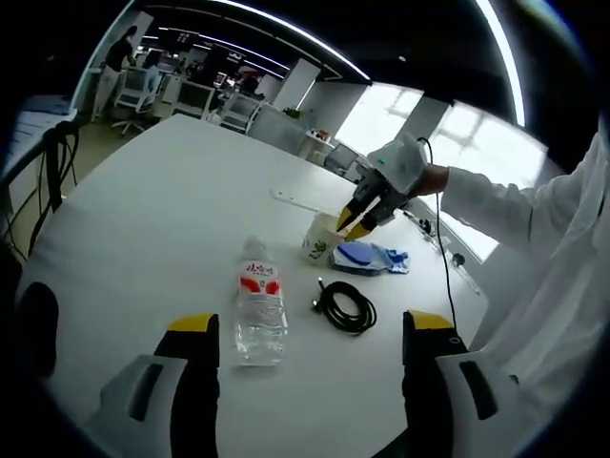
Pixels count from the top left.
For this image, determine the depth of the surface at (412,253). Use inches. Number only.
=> 32.0
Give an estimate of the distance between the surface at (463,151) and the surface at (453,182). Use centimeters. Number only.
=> 273.9
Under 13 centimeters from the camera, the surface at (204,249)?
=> no
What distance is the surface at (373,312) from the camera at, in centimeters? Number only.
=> 34.2
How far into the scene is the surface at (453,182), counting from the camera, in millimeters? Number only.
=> 269
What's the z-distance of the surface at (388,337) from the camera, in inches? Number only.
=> 12.2
